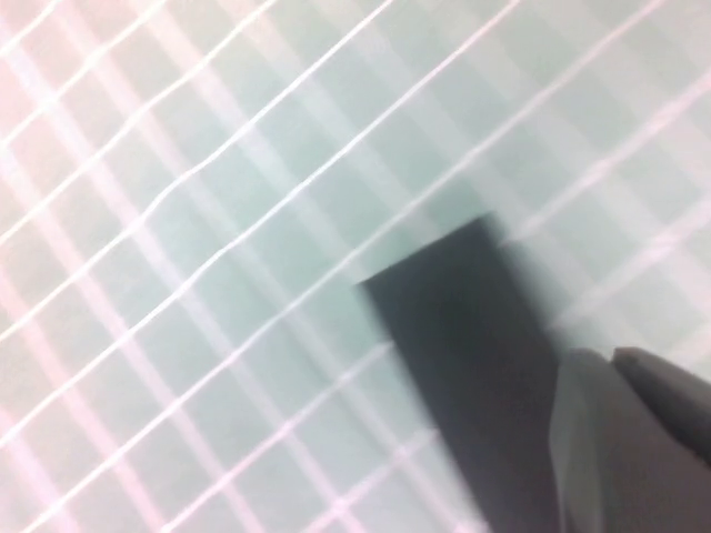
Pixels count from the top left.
- From this vantage point, how far off is the point at x=332, y=222?
[1] 35.7 cm [2] 21.0 cm
- 1
- From this vantage point, how far off is the point at x=477, y=57?
[1] 8.5 cm [2] 35.4 cm [3] 72.1 cm [4] 17.4 cm
- 2
- From this vantage point, how far off is the point at x=614, y=444?
[1] 13.8 cm [2] 22.9 cm [3] 8.3 cm [4] 38.0 cm
- 3
